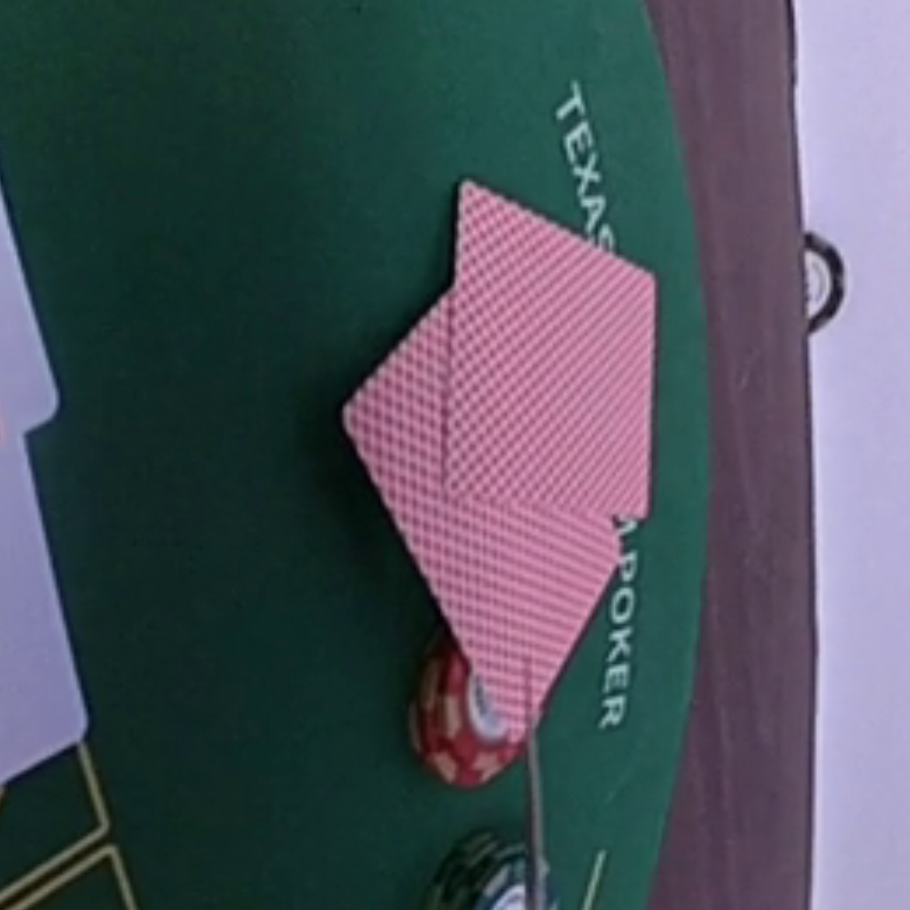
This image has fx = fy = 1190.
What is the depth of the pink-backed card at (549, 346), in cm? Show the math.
Actual span: about 6.3 cm
Endpoints: (544, 507), (553, 224)
Span in the image = sqrt((553 - 544)^2 + (507 - 224)^2) = 283 px
Depth = focal length * actual span / span in the image = 1190 * 6.3 / 283 = 26.5 cm
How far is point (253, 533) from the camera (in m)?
0.198
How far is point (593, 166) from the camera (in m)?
0.271
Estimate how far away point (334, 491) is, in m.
0.214
